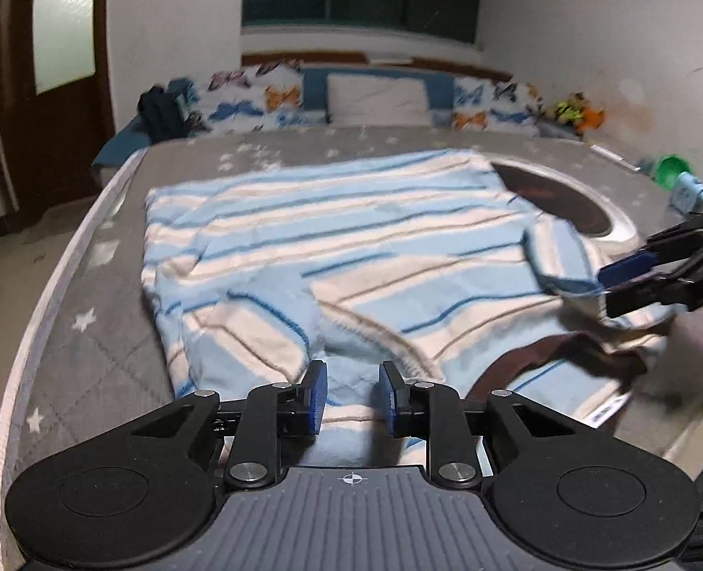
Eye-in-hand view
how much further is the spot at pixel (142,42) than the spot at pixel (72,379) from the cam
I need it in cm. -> around 123.3 cm
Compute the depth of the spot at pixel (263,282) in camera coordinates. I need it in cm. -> around 18.7 cm
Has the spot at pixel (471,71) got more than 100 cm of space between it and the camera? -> yes
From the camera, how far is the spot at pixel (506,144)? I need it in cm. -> around 66.4 cm
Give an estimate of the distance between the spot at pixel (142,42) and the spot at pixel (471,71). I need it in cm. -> around 232.5 cm
